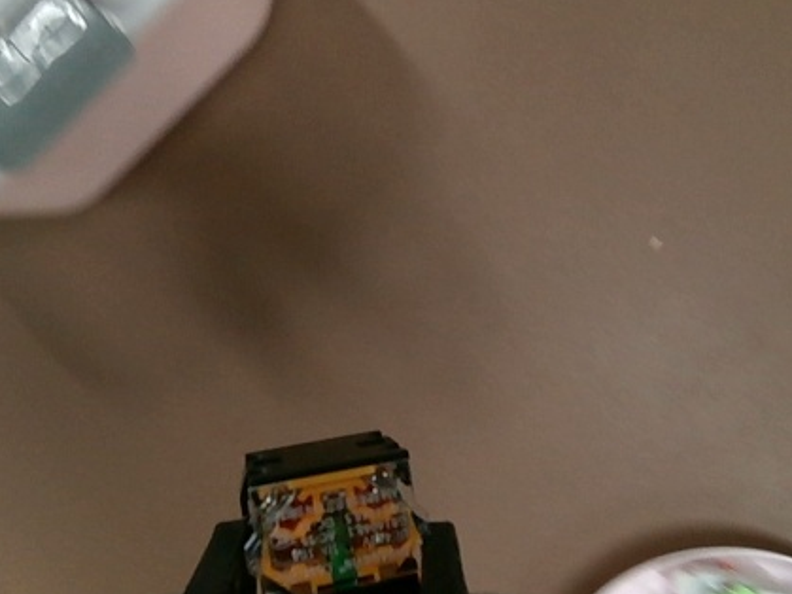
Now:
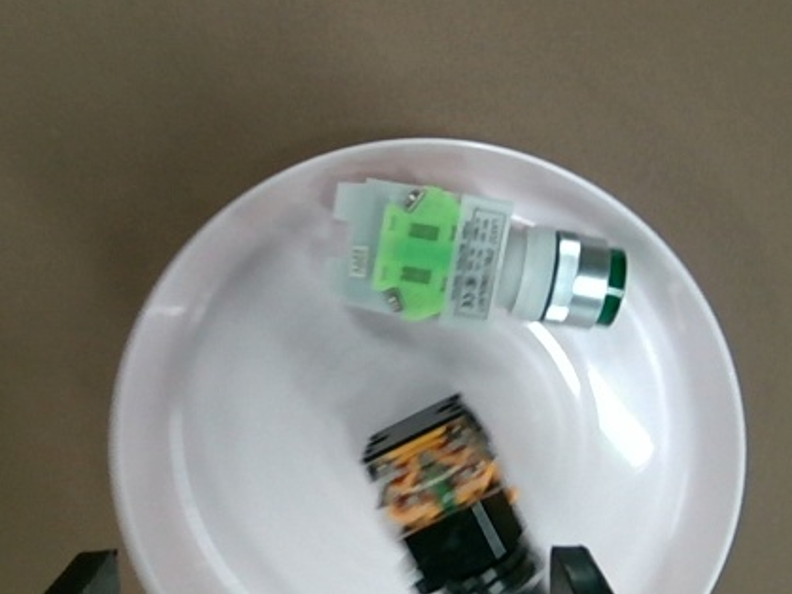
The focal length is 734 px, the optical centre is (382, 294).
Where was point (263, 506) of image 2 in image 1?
out of view
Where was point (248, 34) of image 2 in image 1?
[601, 469]
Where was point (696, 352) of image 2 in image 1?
out of view
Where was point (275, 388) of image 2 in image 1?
out of view
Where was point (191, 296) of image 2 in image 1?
out of view
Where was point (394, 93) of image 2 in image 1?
[694, 502]
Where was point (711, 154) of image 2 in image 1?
out of view
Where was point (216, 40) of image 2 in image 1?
[581, 473]
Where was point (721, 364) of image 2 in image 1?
out of view
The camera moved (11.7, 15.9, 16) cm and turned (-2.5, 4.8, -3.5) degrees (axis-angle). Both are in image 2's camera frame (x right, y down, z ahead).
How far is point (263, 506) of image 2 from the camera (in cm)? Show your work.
In image 1: out of view, so can't triangulate
Depth ≈ 23.4 cm
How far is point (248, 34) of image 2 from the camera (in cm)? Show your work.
In image 1: (601, 469)
Lens distortion: small
Corrected for the turn = (601, 469) rotated by (2.5, -4.8, 3.5) degrees = (524, 443)
Shift in y = 443 - 34 = 409 px
Pixels from centre = 443 - 294 = 149 px
Depth = (focal length × move down - pixels from centre × move ahead) / shift = (734 × 15.9 - 149 × 16) / 409 = (11670.6 - 2384) / 409 = 9286.6 / 409 = 22.7 cm
